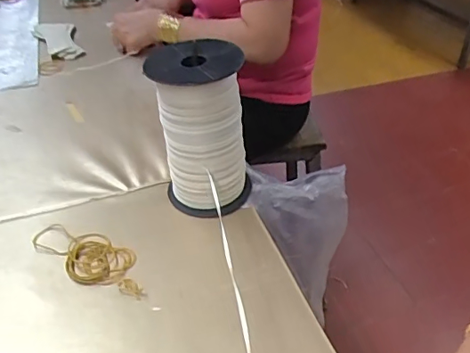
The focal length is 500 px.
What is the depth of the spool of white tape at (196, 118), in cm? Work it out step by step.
Endpoints: (191, 40), (202, 217)
Physical size ≈ 19.1 cm
Size in pixels = √((202 − 191)² + (217 − 40)²) = 177 px
Depth = focal length × physical size ÷ size in pixels = 500 × 19.1 ÷ 177 = 54.0 cm
